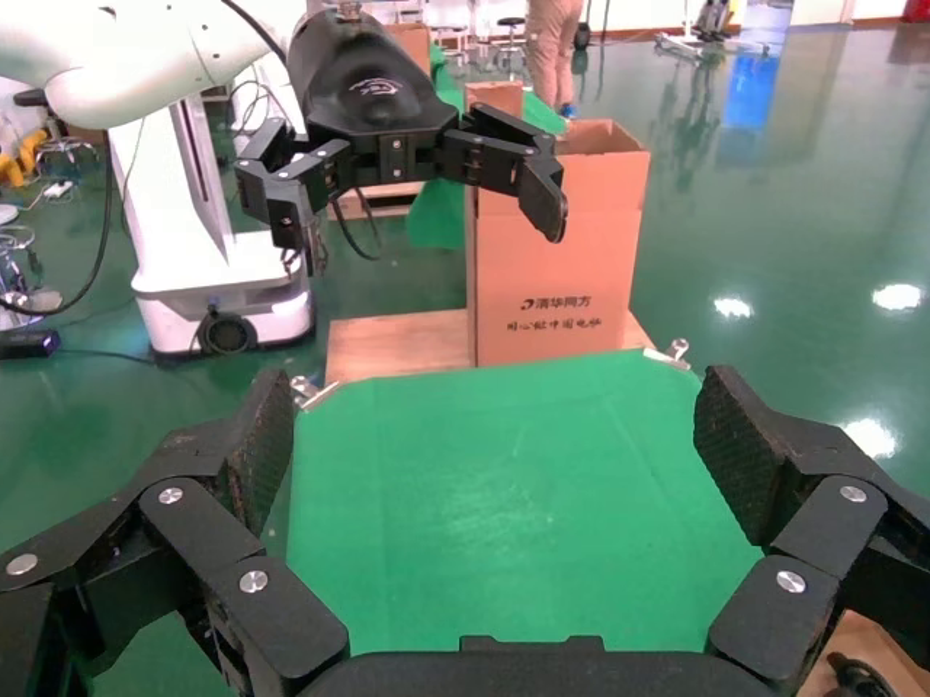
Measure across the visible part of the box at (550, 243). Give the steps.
Actual size ≈ 42.5 cm
Edge pixels: (467, 243), (637, 243)
Apparent size = 637 − 467 = 170 px
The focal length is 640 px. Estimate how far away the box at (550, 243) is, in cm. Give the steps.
Depth = focal length × actual size ÷ apparent size = 640 × 42.5 ÷ 170 = 160.0 cm
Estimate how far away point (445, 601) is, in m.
0.647
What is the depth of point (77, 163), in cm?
415.3
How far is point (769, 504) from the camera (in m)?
0.116
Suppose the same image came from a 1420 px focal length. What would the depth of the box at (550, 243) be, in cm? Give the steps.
Depth = focal length × actual size ÷ apparent size = 1420 × 42.5 ÷ 170 = 355.0 cm
